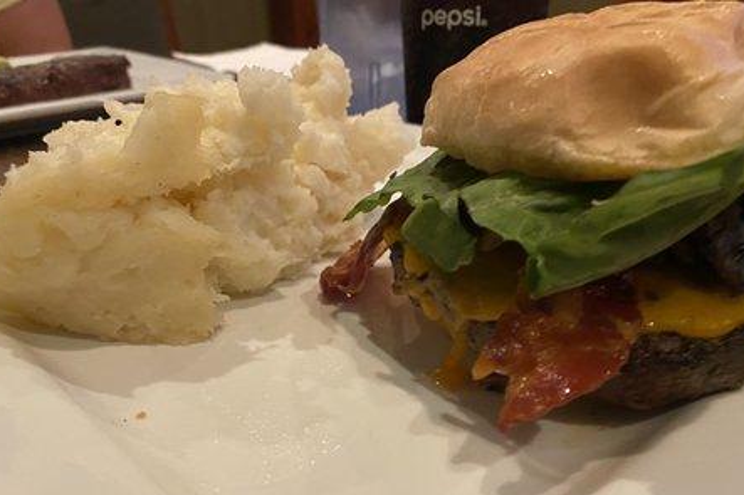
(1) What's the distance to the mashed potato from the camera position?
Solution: 36.7 centimeters
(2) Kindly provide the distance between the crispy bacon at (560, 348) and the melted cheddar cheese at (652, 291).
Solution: 2.6 centimeters
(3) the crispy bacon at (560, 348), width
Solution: 2.5 centimeters
